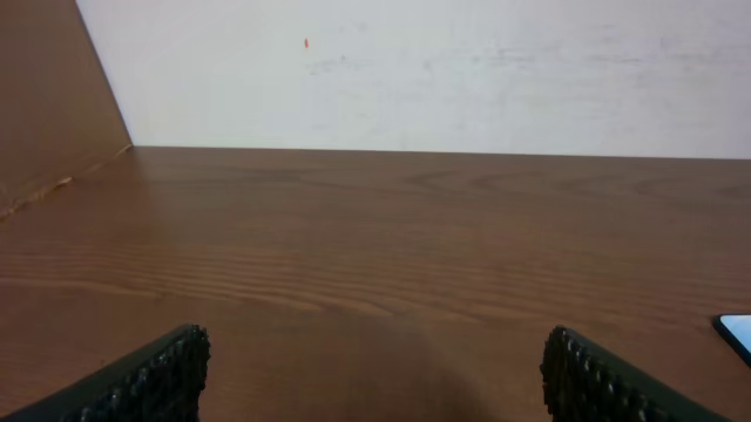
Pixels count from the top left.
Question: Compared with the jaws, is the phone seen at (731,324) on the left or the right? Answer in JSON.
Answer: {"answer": "right"}

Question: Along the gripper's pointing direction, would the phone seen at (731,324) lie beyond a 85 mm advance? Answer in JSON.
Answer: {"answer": true}

